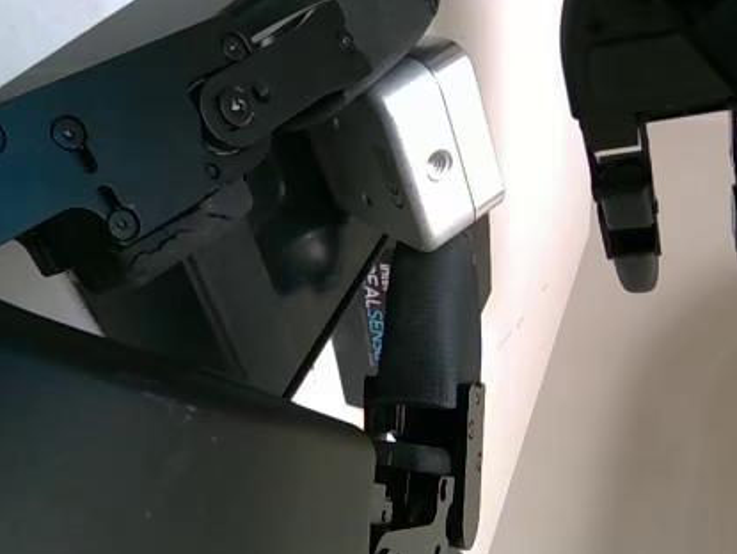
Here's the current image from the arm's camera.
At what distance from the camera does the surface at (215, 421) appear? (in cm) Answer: about 7.4 centimetres
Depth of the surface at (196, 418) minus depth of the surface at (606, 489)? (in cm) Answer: about -66.9 centimetres
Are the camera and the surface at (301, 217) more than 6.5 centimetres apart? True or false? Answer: true
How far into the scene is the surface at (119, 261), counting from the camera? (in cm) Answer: about 8.3 centimetres
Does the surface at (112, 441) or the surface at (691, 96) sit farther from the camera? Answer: the surface at (691, 96)
